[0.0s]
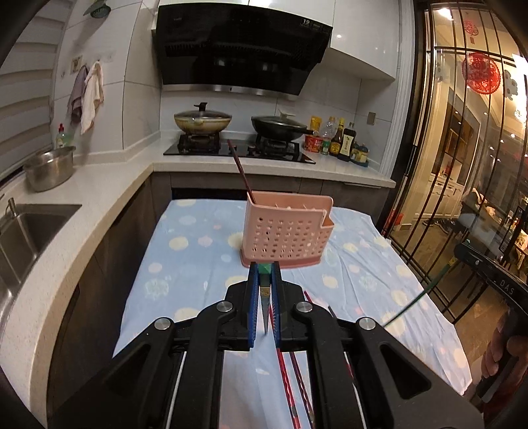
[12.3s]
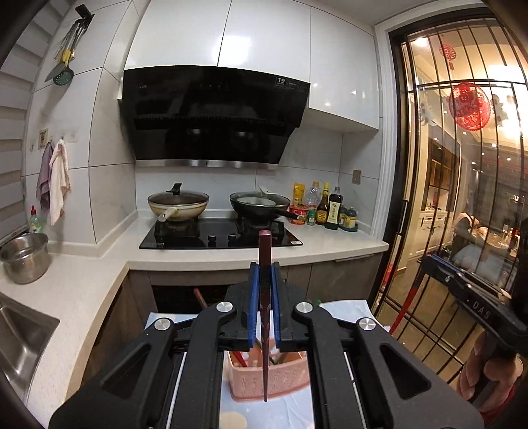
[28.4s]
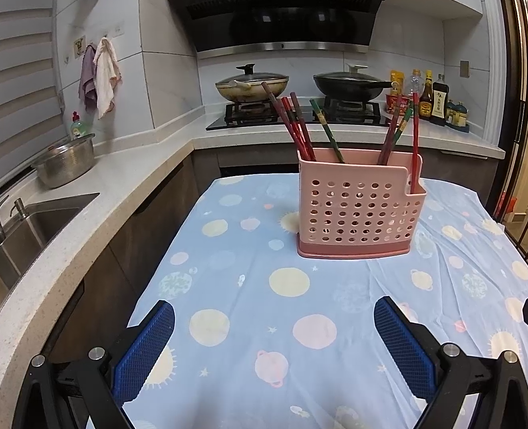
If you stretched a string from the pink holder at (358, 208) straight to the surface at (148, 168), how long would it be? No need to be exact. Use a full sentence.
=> The straight-line distance between the pink holder at (358, 208) and the surface at (148, 168) is 51 cm.
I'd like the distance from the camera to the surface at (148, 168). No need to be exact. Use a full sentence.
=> The range from the camera to the surface at (148, 168) is 58 cm.
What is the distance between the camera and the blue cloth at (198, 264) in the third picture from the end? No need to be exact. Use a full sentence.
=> From where the picture was taken, the blue cloth at (198, 264) in the third picture from the end is about 39 cm away.
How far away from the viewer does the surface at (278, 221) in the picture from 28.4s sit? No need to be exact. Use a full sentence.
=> The distance from the camera to the surface at (278, 221) in the picture from 28.4s is 43 cm.
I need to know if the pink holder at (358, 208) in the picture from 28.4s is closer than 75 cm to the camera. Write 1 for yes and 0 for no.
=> 1
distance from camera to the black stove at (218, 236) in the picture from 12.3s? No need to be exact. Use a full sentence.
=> Seen from the camera, the black stove at (218, 236) in the picture from 12.3s lies at a depth of 97 cm.
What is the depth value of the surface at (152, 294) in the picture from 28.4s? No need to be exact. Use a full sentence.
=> The range from the camera to the surface at (152, 294) in the picture from 28.4s is 31 cm.
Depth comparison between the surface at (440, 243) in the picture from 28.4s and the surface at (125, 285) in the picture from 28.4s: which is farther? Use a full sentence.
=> As for the surface at (440, 243) in the picture from 28.4s and the surface at (125, 285) in the picture from 28.4s, the farther away is the surface at (125, 285) in the picture from 28.4s.
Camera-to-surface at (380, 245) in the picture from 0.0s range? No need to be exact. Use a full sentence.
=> Seen from the camera, the surface at (380, 245) in the picture from 0.0s lies at a depth of 56 cm.
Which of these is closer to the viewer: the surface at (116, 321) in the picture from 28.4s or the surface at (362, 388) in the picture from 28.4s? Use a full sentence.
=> Comparing the surface at (116, 321) in the picture from 28.4s with the surface at (362, 388) in the picture from 28.4s, the nearer to the camera is the surface at (362, 388) in the picture from 28.4s.
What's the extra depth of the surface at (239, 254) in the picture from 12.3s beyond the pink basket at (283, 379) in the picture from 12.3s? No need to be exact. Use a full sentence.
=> Behind the pink basket at (283, 379) in the picture from 12.3s, at a greater camera distance, sits the surface at (239, 254) in the picture from 12.3s, by 55 cm.
